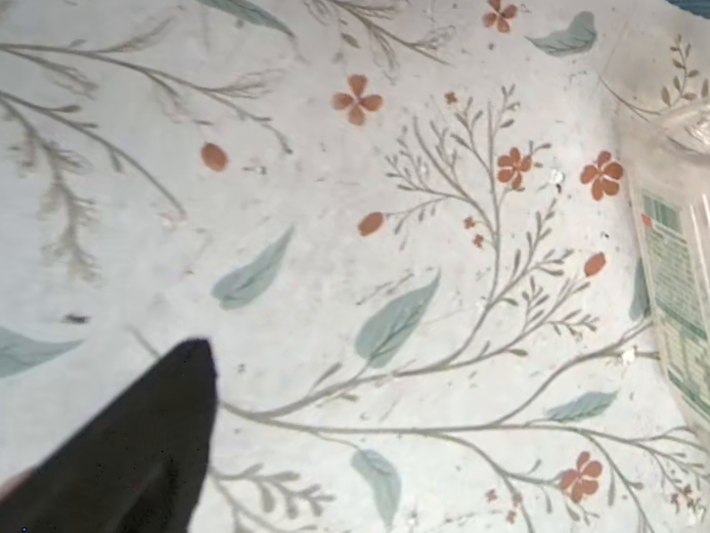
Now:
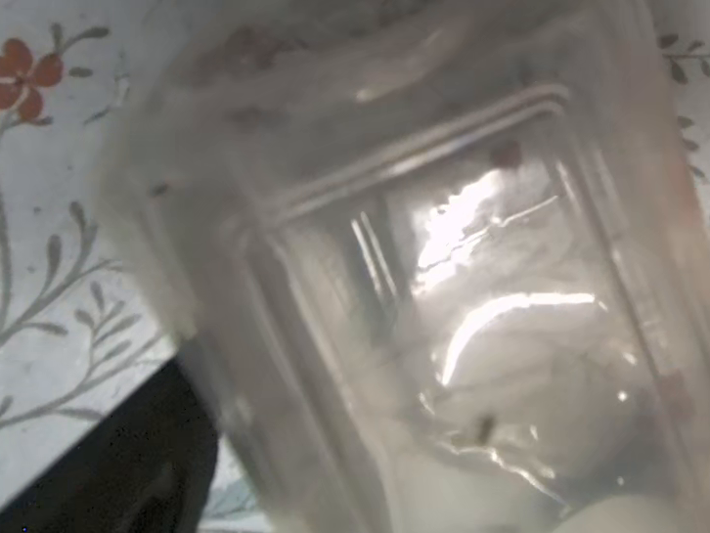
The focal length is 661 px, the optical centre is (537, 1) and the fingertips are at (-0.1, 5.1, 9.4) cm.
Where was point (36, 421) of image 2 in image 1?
[498, 356]
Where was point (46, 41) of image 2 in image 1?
[526, 149]
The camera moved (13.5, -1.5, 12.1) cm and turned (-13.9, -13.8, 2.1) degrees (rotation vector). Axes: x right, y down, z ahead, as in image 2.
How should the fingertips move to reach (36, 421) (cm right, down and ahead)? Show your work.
Same point in image 1: (498, 356)
Lens distortion: small
With the camera's turn undone = (498, 356) rotated by (13.9, 13.8, -2.1) degrees = (665, 172)
Disparity in x = 665 - 36 = 629 px
Pixels from centre = 665 - 537 = 128 px
Depth = (focal length * move right - pixels from centre * move ahead) / disparity = (661 * 13.5 - 128 * 12.1) / 629 = (8923.5 - 1548.8) / 629 = 7374.7 / 629 = 11.7 cm
Right of the camera ~ -8.9 cm
Down from the camera ~ 7.0 cm
From the fingertips = (right, down, depth) - fingertips = (-8.9, 7.0, 11.7) - (-0.1, 5.1, 9.4) = (-8.8, 1.9, 2.3) cm
If I closed now, would that point be between the fingertips? no
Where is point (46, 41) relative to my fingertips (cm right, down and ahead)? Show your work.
Same point in image 1: (526, 149)
Lens distortion: small
With the camera's turn undone = (526, 149) rotated by (13.9, 13.8, -2.1) degrees = (689, -15)
Disparity in x = 689 - 46 = 643 px
Pixels from centre = 689 - 537 = 152 px
Depth = (focal length * move right - pixels from centre * move ahead) / disparity = (661 * 13.5 - 152 * 12.1) / 643 = (8923.5 - 1839.2) / 643 = 7084.3 / 643 = 11.0 cm
Right of the camera = (x - centre x) * depth / focal length = (46 - 537) * 11.0 / 661 = -8.2 cm
Down from the camera = (y - centre y) * depth / focal length = (41 - 1) * 11.0 / 661 = 0.7 cm
From the fingertips = (right, down, depth) - fingertips = (-8.2, 0.7, 11.0) - (-0.1, 5.1, 9.4) = (-8.1, -4.4, 1.6) cm
If I closed now, would that point be between the fingertips? no
